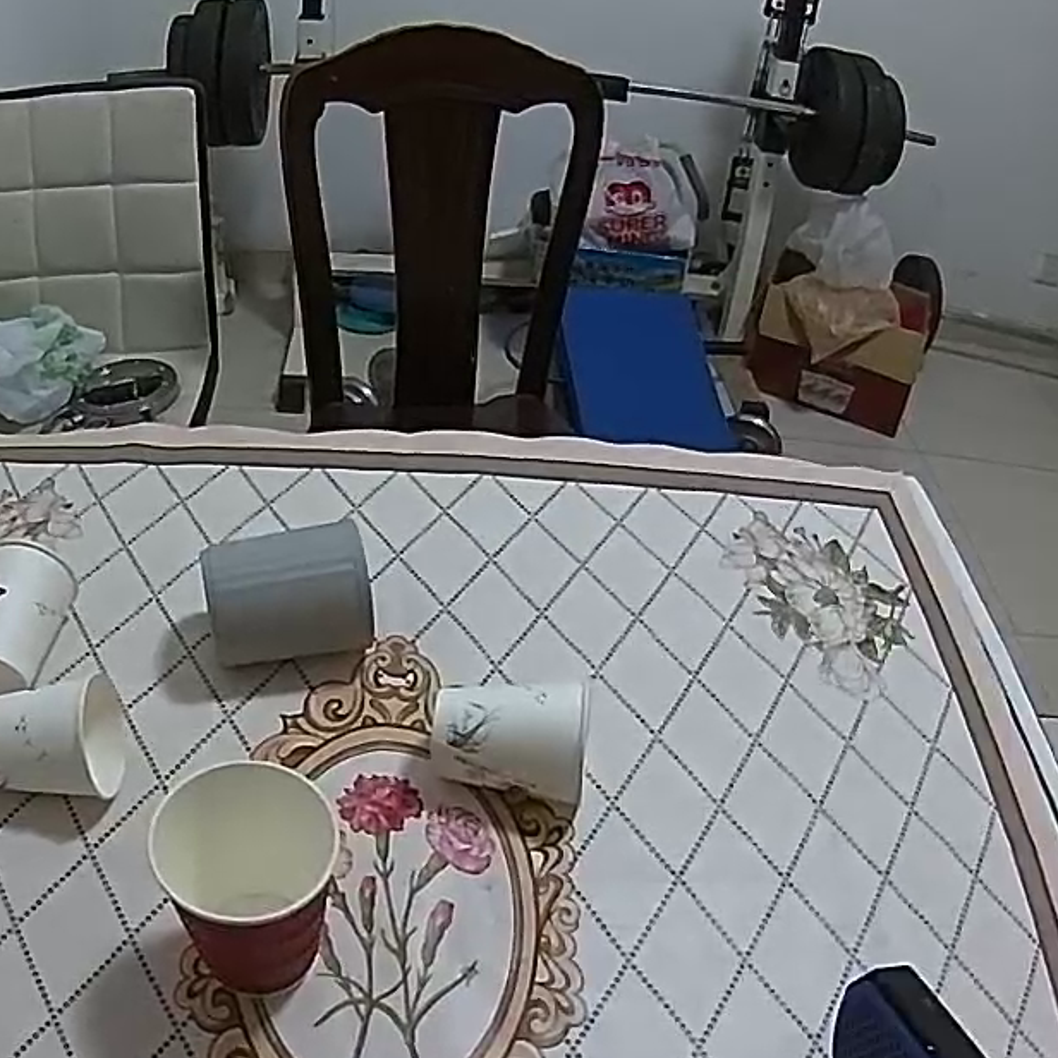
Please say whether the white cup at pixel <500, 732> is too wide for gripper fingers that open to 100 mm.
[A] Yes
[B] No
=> [B]
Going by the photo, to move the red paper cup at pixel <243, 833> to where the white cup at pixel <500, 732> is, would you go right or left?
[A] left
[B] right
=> [B]
